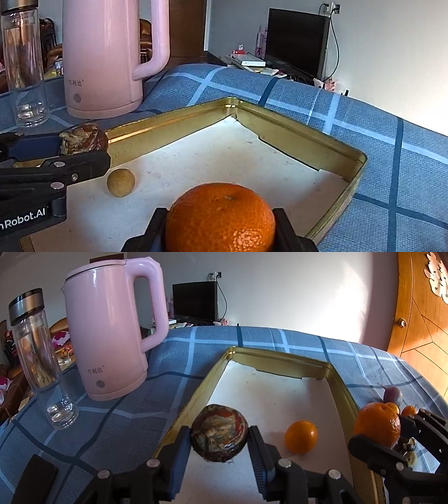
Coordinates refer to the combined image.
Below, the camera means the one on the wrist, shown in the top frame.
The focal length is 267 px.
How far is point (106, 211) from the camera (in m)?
0.208
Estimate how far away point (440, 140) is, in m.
0.281
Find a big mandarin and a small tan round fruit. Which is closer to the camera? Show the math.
Big mandarin: at (219, 238), depth ≈ 9.1 cm
Small tan round fruit: at (120, 181), depth ≈ 22.1 cm
Comparison: 9.1 < 22.1
Closer to the camera: big mandarin
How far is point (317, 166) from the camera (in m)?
0.288
